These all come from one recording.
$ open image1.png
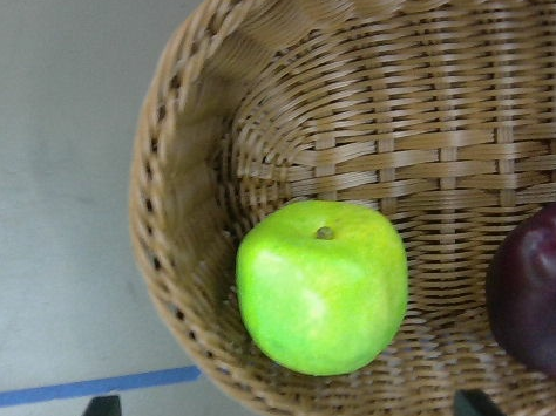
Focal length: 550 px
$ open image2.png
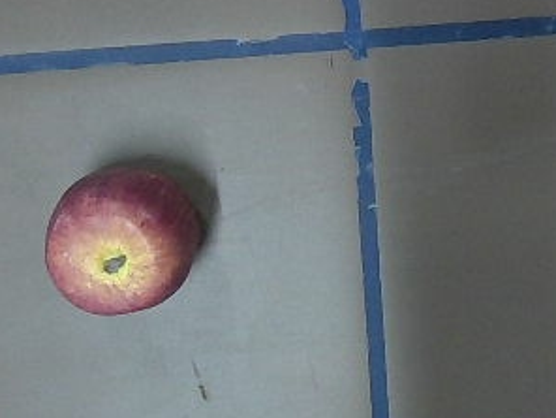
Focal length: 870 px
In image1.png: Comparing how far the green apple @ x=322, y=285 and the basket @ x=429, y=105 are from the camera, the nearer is the green apple.
